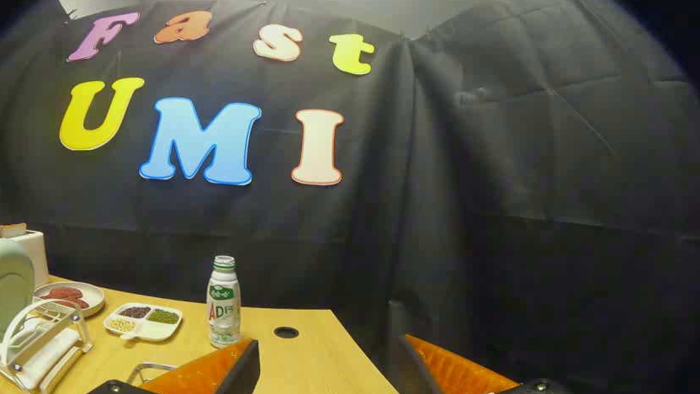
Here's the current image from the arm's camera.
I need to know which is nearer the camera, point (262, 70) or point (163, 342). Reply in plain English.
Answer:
Between point (262, 70) and point (163, 342), the one that comes first in depth is point (163, 342).
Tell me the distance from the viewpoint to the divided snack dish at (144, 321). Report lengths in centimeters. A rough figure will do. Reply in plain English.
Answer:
Along the camera's viewing axis, the divided snack dish at (144, 321) is 38 centimetres out.
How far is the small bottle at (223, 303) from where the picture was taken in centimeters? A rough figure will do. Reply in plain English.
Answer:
The camera is separated from the small bottle at (223, 303) by 40 centimetres.
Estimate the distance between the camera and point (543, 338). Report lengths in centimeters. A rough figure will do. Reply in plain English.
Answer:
The picture puts point (543, 338) at a depth of 41 centimetres.
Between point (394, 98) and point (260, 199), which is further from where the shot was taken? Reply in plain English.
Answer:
Of point (260, 199) and point (394, 98), the more remote from the camera is point (394, 98).
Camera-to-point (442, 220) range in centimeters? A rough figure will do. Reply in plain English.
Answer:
Point (442, 220) has a depth from the camera of 80 centimetres.
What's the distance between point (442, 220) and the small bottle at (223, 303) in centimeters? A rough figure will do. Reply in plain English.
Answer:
Straight-line distance, point (442, 220) to the small bottle at (223, 303): 65 centimetres.
